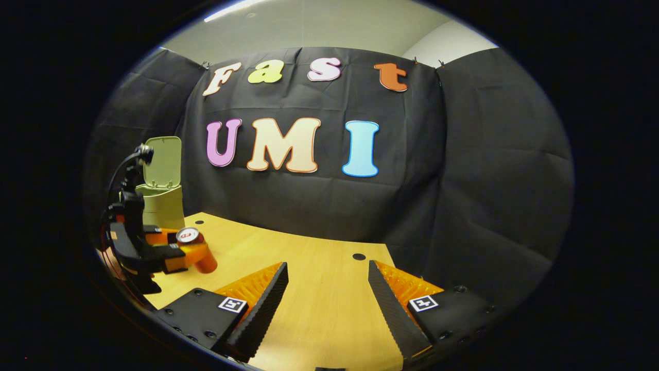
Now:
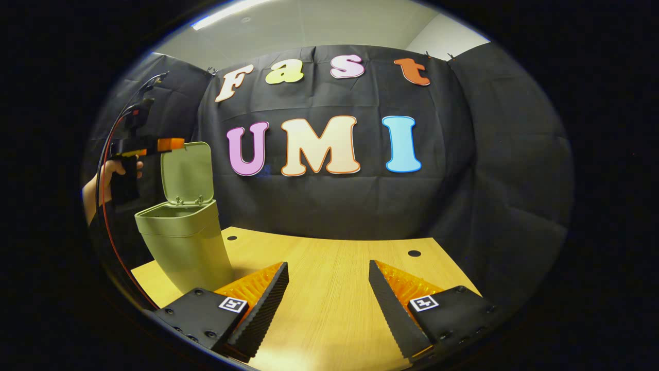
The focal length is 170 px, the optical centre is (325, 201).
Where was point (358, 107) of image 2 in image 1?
[325, 110]
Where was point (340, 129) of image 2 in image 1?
[303, 130]
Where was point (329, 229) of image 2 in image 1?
[283, 223]
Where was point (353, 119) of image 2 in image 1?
[318, 122]
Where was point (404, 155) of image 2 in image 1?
[362, 160]
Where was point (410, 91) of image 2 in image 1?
[382, 97]
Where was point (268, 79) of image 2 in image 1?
[250, 78]
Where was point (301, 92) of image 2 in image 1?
[277, 93]
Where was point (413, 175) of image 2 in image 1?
[368, 180]
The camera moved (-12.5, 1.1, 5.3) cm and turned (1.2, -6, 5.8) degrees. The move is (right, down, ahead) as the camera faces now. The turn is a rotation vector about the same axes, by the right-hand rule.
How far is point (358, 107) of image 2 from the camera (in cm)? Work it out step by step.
Same point in image 1: (325, 110)
Lens distortion: too large to triangulate
Depth ≈ 65.5 cm
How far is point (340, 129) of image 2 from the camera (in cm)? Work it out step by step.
Same point in image 1: (303, 130)
Lens distortion: too large to triangulate
Depth ≈ 68.8 cm
